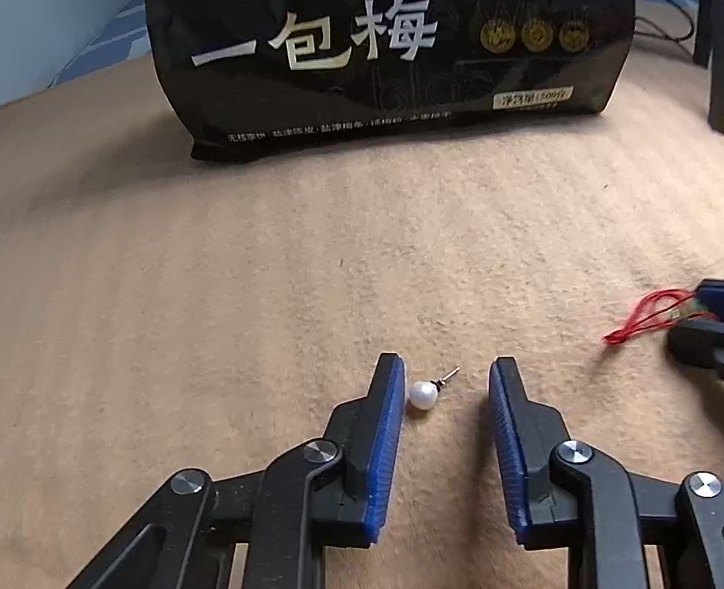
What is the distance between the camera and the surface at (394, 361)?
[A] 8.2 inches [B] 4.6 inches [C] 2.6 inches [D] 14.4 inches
B
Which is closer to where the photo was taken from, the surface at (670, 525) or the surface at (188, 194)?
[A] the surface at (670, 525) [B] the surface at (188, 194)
A
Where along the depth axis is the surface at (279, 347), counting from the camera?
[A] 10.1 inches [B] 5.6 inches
B
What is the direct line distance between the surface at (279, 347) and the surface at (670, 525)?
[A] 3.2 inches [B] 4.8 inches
B
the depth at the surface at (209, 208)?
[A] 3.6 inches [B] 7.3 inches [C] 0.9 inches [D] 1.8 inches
B
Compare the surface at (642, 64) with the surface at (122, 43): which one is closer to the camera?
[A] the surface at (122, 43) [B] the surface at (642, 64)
B
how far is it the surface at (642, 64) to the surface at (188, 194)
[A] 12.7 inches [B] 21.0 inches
A
